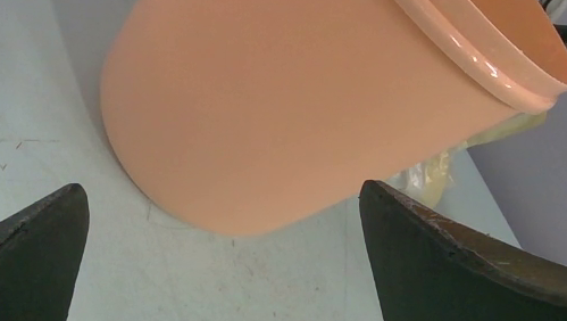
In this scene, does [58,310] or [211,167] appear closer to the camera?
[58,310]

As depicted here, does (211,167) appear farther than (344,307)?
No

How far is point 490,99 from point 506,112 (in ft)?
0.053

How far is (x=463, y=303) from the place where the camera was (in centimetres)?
9.0

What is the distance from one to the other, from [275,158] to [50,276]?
0.580 ft

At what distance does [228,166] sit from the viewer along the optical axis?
29.4 centimetres

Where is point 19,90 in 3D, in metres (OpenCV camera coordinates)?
(-0.181, -0.048, 0.313)

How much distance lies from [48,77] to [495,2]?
32.9 cm

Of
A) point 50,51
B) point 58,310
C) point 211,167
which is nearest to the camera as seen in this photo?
point 58,310

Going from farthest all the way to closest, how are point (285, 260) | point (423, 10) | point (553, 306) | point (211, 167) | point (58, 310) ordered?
point (285, 260) > point (211, 167) > point (423, 10) > point (58, 310) > point (553, 306)

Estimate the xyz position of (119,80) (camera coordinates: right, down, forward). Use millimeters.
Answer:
(-111, -54, 318)

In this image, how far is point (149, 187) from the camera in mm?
334

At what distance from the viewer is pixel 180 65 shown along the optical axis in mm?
273

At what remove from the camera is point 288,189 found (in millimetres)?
304

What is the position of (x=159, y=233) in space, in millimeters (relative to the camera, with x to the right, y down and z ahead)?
(-89, 52, 343)

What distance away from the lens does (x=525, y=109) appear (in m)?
0.243

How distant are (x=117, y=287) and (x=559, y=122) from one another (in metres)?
0.732

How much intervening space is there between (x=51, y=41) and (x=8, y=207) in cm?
14.1

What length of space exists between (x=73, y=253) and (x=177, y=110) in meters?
0.165

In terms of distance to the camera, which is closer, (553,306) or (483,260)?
(553,306)

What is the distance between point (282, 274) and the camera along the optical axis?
16.23 inches

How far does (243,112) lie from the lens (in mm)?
266

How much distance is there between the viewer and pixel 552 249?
2.653ft
